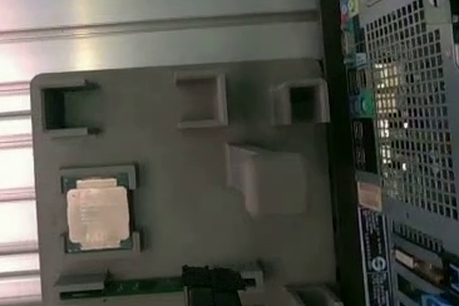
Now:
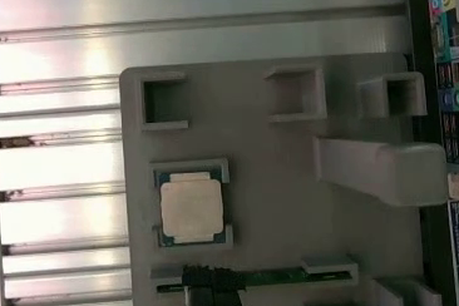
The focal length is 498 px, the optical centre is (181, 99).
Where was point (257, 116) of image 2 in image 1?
[168, 122]
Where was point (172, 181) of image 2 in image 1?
[78, 187]
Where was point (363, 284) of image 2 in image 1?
[271, 291]
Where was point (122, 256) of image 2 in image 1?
[32, 262]
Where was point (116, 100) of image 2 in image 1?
[27, 107]
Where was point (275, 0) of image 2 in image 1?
[189, 6]
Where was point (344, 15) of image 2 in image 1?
[259, 21]
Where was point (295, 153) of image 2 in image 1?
[206, 160]
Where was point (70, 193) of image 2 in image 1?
out of view
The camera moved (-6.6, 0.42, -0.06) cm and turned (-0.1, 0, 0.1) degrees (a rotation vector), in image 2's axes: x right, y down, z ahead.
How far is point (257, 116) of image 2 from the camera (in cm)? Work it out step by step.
Same point in image 1: (168, 122)
Lens distortion: small
With the camera's turn undone = (168, 122) rotated by (0.1, 0, -0.1) degrees = (168, 121)
Parallax in x = 168 - 257 = -89 px
Pixels from centre = 168 - 181 = -13 px
Depth = (focal length * move right - pixels from centre * move ahead) / parallax = (498 * (-6.6) - (-13) * (-0.06)) / (-89) = (-3286.8 - 0.78) / (-89) = -3287.58 / (-89) = 36.9 cm
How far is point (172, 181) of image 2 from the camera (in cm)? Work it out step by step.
Same point in image 1: (78, 187)
Lens distortion: small
With the camera's turn undone = (78, 187) rotated by (0.1, 0, -0.1) degrees = (78, 186)
Parallax in x = 78 - 172 = -94 px
Pixels from centre = 78 - 181 = -103 px
Depth = (focal length * move right - pixels from centre * move ahead) / parallax = (498 * (-6.6) - (-103) * (-0.06)) / (-94) = (-3286.8 - 6.18) / (-94) = -3292.98 / (-94) = 35.0 cm
